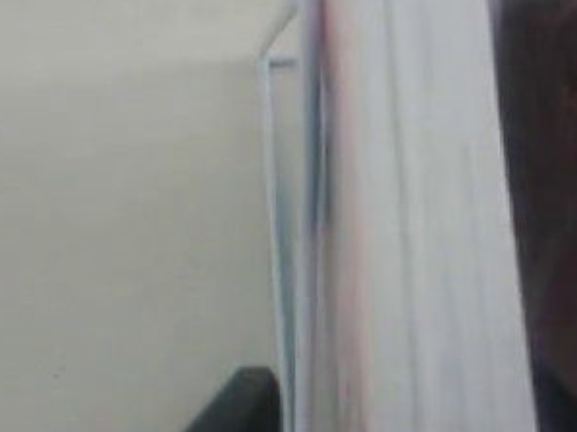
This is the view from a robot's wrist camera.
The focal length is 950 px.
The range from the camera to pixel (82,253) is 318 mm.
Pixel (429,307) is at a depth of 94 mm.
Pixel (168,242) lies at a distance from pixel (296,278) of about 44 mm.
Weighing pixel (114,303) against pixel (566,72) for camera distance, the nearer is pixel (566,72).
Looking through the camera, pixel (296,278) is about 315 mm away.
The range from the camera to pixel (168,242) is 320 mm.
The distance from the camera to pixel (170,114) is 337 mm.
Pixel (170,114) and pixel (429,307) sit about 253 mm from each other.
